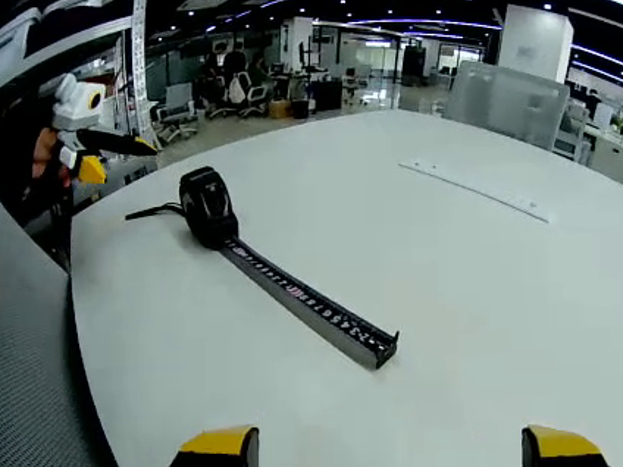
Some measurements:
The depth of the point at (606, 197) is 52 centimetres.
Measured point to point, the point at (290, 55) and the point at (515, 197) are 586 centimetres apart.
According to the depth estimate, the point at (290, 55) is 522 centimetres from the camera.
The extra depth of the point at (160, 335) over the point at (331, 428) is 8 centimetres.
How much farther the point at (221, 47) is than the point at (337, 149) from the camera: 413 centimetres.
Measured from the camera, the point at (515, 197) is 47 centimetres away.
